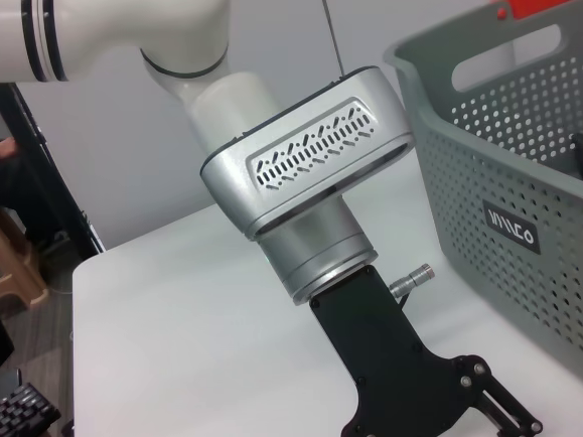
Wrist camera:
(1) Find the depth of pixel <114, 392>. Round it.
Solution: That's 0.54 meters.
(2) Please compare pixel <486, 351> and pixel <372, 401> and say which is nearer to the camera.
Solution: Pixel <372, 401>, by the look of it.
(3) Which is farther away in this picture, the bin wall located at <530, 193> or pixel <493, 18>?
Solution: The farther one is pixel <493, 18>.
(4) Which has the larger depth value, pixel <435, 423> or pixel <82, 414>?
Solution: Pixel <82, 414>.
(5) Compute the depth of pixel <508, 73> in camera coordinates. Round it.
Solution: I'd say 0.55 meters.
